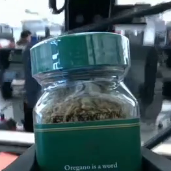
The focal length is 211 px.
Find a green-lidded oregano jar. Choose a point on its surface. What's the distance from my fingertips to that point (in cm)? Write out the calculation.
Where the fingertips would meet: pixel (89, 154), depth ≈ 11.0 cm
Green-lidded oregano jar: pixel (84, 129), depth ≈ 7.9 cm
Forward = object depth − fingertip depth = 7.9 − 11.0 = -3.1 cm
Right of the fingertips ≈ -0.5 cm
Down from the fingertips ≈ -1.5 cm
Straight-line distance = √(forward² + right² + down²) = √((-3.1)² + (-0.5)² + (-1.5)²) = 3.5 cm
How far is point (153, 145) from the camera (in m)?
0.539
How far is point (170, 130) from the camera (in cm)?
52.2
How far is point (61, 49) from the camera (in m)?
0.079
